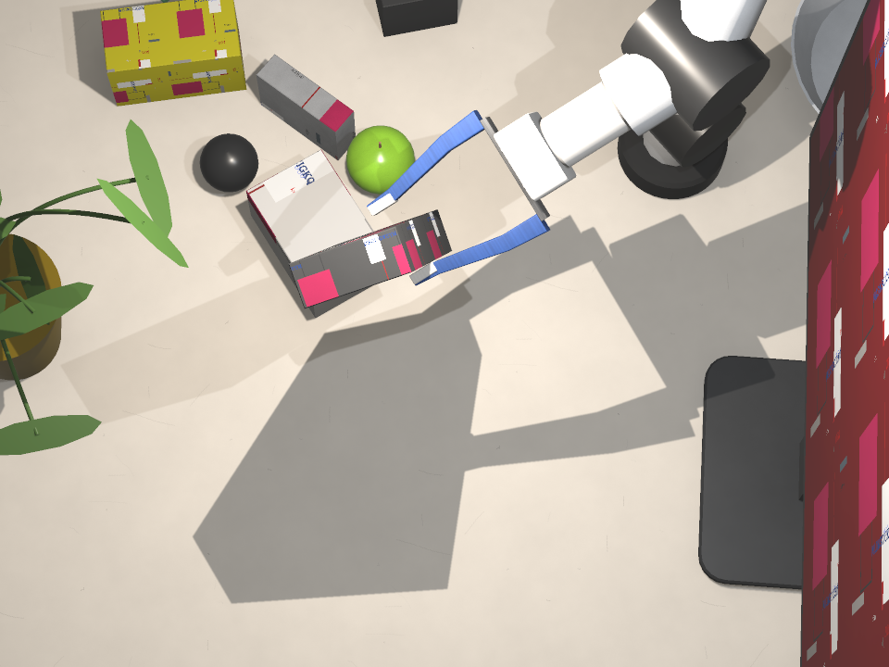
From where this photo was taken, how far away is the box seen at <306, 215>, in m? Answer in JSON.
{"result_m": 1.99}
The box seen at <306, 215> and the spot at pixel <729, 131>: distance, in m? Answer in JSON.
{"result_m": 0.41}
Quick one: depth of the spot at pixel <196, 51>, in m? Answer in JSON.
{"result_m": 2.03}
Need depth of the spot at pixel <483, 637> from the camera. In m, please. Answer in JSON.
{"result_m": 1.93}
